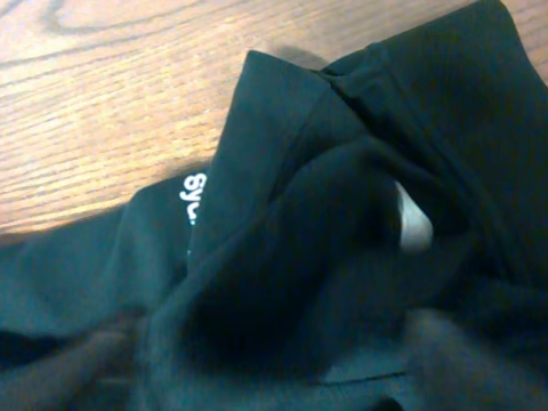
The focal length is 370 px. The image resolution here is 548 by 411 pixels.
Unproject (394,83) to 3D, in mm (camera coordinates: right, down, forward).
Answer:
(58, -59, 177)

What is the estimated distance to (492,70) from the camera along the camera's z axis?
176mm

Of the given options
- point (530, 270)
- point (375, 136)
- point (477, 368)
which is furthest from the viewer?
point (375, 136)

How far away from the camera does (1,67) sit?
283 millimetres

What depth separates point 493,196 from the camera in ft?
0.520

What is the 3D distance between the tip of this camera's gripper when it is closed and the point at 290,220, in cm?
7.0

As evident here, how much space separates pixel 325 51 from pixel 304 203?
104 millimetres

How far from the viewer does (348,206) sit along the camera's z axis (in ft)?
0.535

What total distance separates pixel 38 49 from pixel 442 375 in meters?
0.329

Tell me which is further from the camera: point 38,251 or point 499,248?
point 38,251

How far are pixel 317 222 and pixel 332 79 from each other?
0.247 ft

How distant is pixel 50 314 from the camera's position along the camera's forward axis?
204 millimetres

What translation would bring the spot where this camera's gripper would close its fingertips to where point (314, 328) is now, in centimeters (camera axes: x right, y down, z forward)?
(1.7, 1.7, 5.9)

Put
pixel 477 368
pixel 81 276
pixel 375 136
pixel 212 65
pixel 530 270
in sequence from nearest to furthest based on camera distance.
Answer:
pixel 477 368 < pixel 530 270 < pixel 375 136 < pixel 81 276 < pixel 212 65

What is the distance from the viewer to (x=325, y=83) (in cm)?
17.8

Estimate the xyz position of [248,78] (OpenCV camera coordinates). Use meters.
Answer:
(-0.013, -0.065, 0.188)

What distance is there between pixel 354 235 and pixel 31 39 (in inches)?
11.33

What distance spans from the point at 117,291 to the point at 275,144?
113 mm

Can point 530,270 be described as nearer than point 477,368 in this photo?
No

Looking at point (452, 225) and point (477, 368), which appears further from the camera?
point (452, 225)

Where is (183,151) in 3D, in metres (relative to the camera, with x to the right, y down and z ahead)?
(-0.055, -0.033, 0.224)

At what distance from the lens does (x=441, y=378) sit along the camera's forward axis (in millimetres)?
83

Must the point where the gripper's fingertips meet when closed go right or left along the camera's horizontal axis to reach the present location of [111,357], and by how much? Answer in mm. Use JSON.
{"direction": "left", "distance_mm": 37}

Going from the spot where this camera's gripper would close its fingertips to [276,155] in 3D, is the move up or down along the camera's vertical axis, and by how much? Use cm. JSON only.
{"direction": "up", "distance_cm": 5.7}

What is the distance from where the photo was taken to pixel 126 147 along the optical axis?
0.772ft

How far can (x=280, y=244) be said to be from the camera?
15.7cm

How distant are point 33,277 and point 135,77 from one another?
140 millimetres
